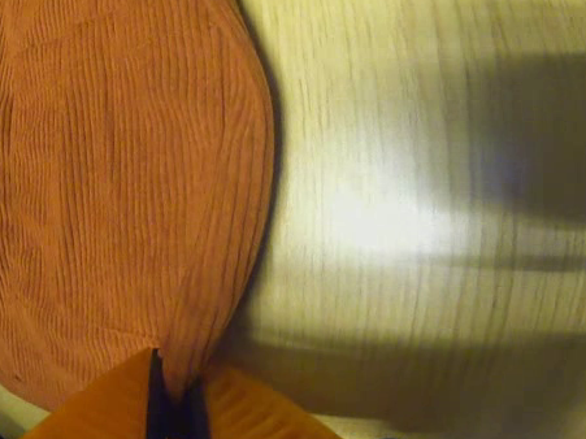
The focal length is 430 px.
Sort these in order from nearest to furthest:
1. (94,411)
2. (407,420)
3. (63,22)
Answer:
(94,411) < (407,420) < (63,22)

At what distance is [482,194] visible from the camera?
112 millimetres

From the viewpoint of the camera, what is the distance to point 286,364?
139mm

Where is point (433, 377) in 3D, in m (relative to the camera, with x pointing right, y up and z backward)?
(0.048, -0.057, -0.122)

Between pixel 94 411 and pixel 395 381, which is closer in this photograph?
pixel 94 411

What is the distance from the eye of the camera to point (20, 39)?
15.9cm

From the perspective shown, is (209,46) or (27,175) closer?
(209,46)

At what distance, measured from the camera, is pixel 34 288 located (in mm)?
168

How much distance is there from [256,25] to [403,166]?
7.3 cm

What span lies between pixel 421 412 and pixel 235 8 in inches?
6.56

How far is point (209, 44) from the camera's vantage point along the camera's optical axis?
0.420 feet

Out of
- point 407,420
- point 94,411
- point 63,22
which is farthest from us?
point 63,22

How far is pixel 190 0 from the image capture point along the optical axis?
128 millimetres

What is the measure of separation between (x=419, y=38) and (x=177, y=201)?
100 mm

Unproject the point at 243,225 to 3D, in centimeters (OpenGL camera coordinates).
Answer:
(-1.5, -0.2, -13.1)

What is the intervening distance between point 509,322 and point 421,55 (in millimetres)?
93

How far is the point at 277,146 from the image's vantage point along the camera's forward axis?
132 millimetres

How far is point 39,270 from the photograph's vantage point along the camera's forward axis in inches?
6.51

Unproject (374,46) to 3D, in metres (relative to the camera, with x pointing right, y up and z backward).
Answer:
(0.028, 0.058, -0.117)

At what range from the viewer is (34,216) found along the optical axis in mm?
164

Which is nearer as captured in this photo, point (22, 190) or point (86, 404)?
point (86, 404)

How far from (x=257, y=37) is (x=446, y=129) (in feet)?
0.233

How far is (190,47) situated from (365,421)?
0.161 meters
